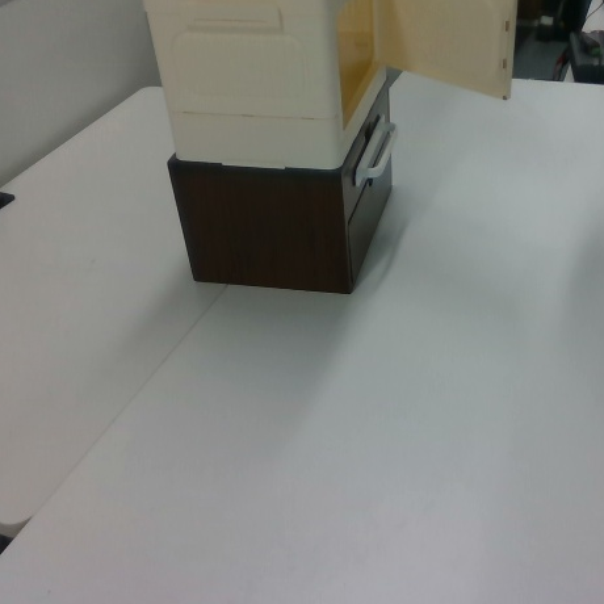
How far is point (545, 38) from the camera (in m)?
1.107
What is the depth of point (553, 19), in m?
1.095
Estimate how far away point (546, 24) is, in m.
1.095
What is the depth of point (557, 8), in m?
1.063
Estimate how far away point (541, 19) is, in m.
1.100
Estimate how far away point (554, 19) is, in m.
1.094
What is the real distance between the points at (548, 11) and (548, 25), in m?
0.029
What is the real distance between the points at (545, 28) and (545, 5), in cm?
3.7
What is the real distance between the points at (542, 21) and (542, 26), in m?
0.007
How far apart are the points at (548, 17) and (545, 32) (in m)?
0.020
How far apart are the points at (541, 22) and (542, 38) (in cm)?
2.4
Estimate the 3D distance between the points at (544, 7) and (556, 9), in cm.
1.6
